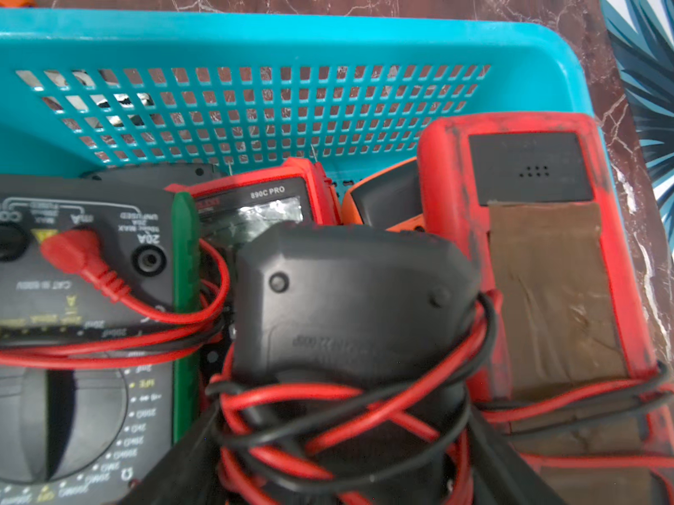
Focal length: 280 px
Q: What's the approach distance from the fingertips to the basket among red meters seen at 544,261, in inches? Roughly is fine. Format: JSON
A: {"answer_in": 2}
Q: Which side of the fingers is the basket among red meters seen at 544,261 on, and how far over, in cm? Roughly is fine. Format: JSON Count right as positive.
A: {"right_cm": 9}
